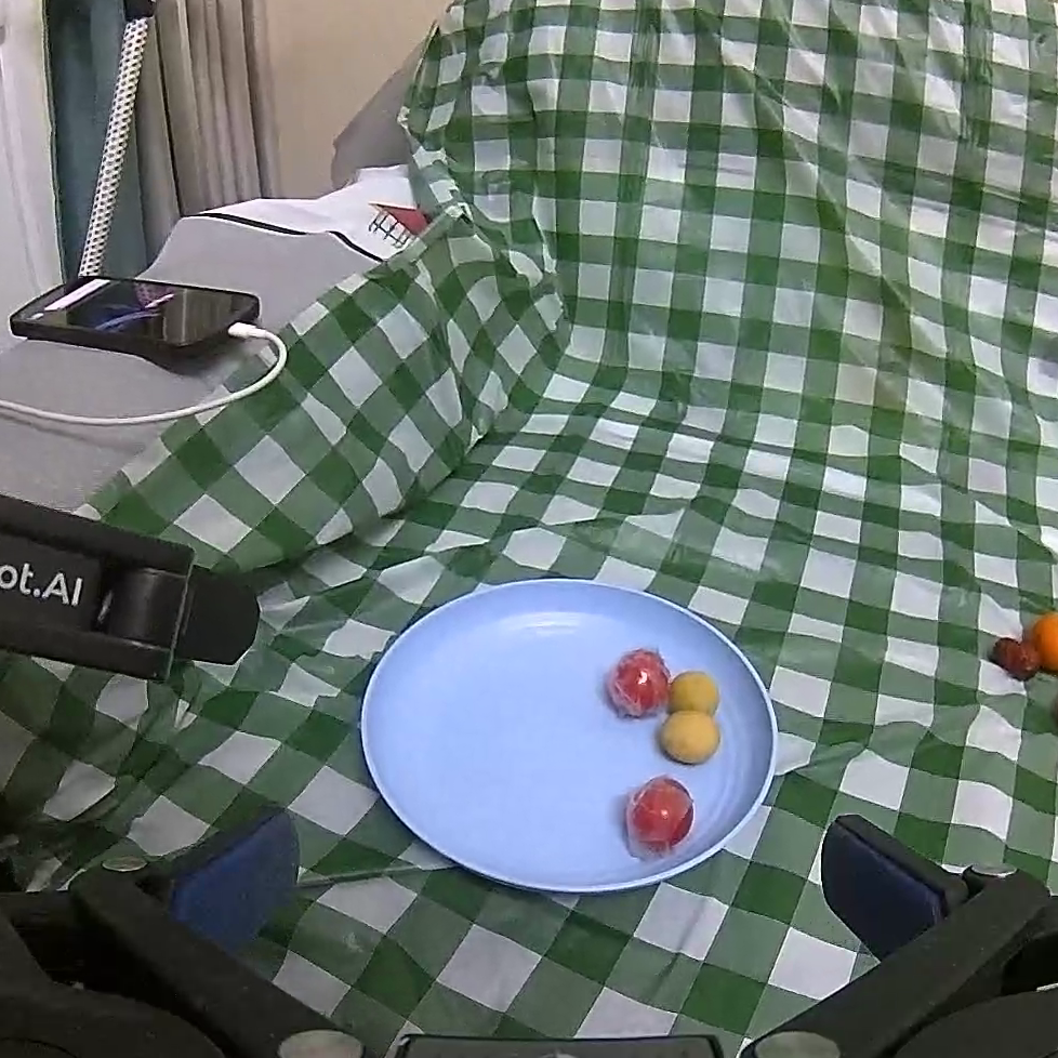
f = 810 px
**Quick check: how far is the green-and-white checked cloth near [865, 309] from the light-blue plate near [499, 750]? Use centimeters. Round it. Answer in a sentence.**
The vector from the green-and-white checked cloth near [865, 309] to the light-blue plate near [499, 750] has a length of 48 centimeters.

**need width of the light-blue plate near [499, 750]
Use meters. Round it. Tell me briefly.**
Width-wise, the light-blue plate near [499, 750] comes in at 0.20 meters.

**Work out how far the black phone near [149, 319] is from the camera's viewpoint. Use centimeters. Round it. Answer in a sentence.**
Looking through the camera, the black phone near [149, 319] is about 40 centimeters away.

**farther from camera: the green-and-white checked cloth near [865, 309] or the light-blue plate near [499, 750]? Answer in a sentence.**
Between the green-and-white checked cloth near [865, 309] and the light-blue plate near [499, 750], the greater distance from the camera belongs to the green-and-white checked cloth.

